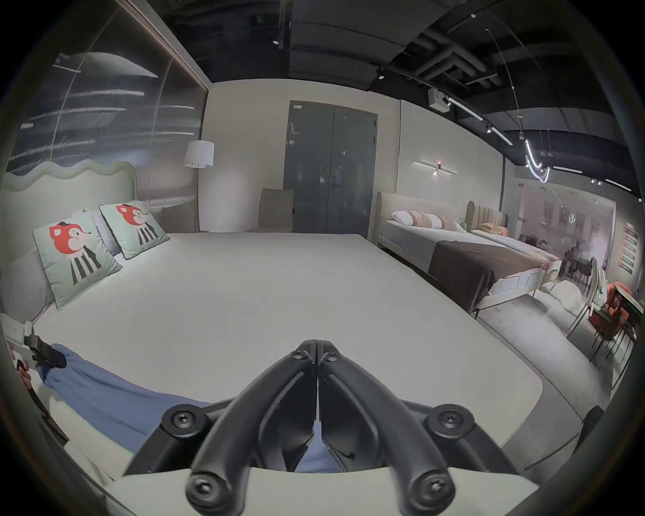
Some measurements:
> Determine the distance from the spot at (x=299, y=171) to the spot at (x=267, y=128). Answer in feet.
2.9 ft
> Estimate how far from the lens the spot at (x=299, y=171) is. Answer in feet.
8.9 ft
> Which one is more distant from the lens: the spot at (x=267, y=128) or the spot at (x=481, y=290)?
the spot at (x=267, y=128)
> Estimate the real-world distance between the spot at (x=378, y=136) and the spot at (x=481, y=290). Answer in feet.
9.1 ft
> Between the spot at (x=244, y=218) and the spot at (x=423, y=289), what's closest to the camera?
the spot at (x=423, y=289)
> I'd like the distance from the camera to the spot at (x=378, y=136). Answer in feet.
8.8 ft
